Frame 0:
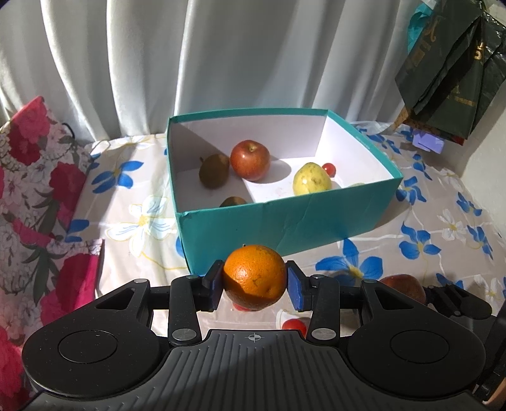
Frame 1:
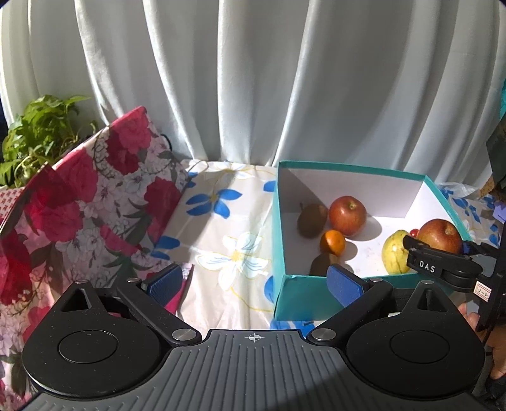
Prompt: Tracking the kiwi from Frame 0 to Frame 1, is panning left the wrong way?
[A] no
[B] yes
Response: B

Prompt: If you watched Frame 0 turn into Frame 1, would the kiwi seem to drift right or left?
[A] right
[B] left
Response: A

